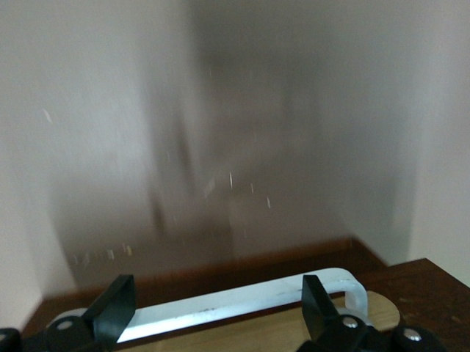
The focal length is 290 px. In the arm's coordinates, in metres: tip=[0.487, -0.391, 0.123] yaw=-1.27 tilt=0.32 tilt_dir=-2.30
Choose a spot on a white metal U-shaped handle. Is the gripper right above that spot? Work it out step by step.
White metal U-shaped handle: pixel (242, 301)
Spot straight below the gripper: (219, 286)
Gap right in the image ≈ 0.011 m
Gap up in the image ≈ 0.001 m
Image right, in the arm's axes = (cos(yaw), sin(yaw)) = (cos(-1.27), sin(-1.27)) = (0.296, -0.955)
Image up, in the arm's axes = (-sin(yaw), cos(yaw)) = (0.955, 0.296)
Move = gap right * image right + gap up * image up = 0.011 * (0.296, -0.955) + 0.001 * (0.955, 0.296) = (0.004, -0.010) m
Goal = tip + move = (0.487, -0.391) + (0.004, -0.010) = (0.491, -0.401) m
Length of the move = sqrt(0.004^2 + (-0.010)^2) = 0.011 m
Lined up (within 0.02 m)? 0.011 < 0.02, so yes
